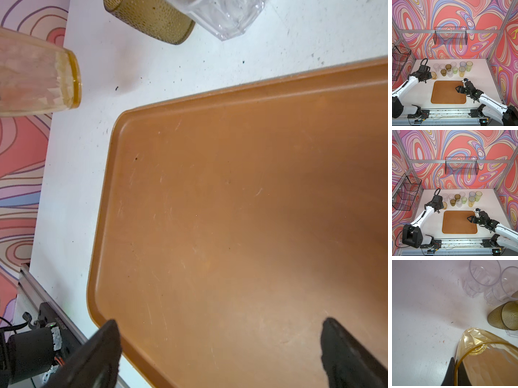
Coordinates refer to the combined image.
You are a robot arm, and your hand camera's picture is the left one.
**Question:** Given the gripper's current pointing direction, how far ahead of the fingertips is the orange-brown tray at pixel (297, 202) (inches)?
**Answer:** 3.6 inches

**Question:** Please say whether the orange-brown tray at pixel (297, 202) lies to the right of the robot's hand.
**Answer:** yes

